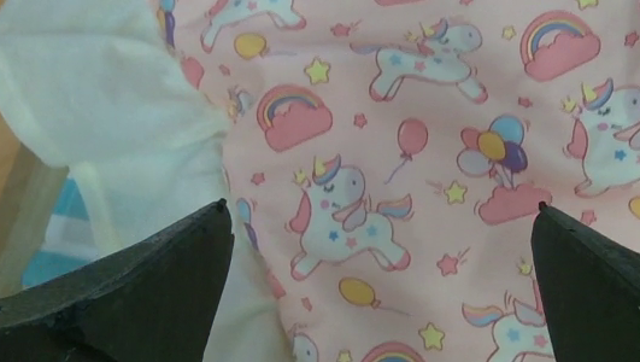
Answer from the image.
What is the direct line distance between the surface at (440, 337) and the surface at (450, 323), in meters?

0.006 meters

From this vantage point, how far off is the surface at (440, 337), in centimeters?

19.7 centimeters

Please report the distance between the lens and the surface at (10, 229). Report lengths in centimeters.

26.6 centimeters

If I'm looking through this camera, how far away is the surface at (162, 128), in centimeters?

27.3 centimeters

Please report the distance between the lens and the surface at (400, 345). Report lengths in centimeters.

19.9 centimeters

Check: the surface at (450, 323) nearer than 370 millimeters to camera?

Yes

